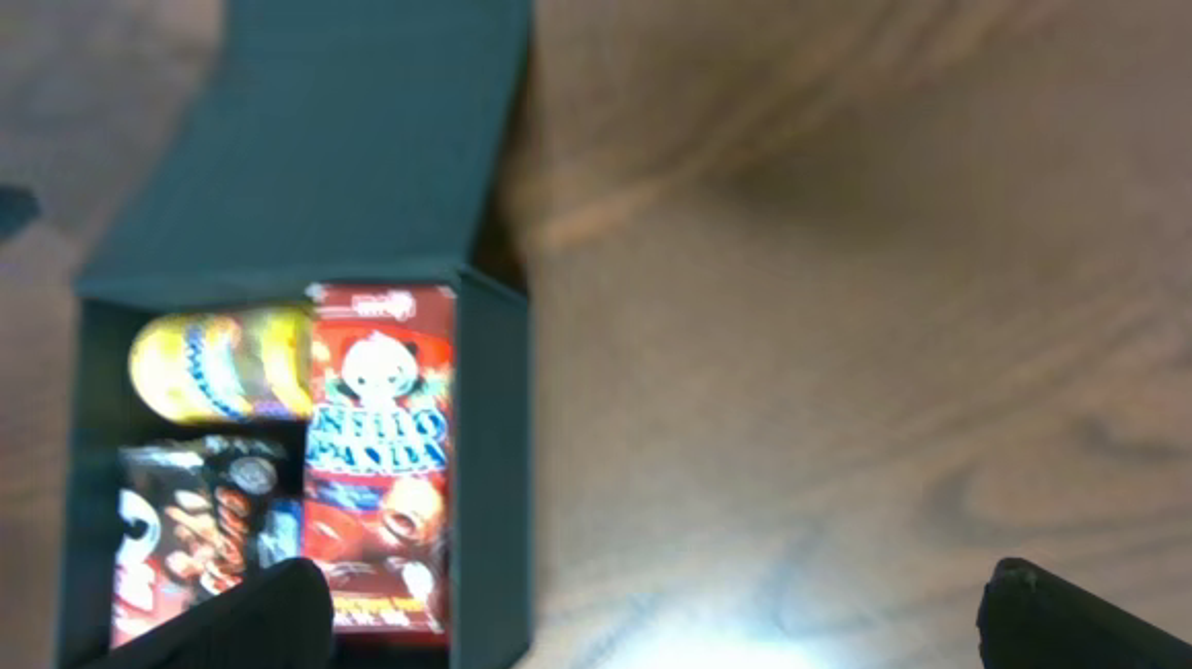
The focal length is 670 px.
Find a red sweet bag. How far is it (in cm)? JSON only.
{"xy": [381, 332], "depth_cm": 28.0}
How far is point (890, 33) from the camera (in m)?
0.338
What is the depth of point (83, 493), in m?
0.304
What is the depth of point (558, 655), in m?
0.338
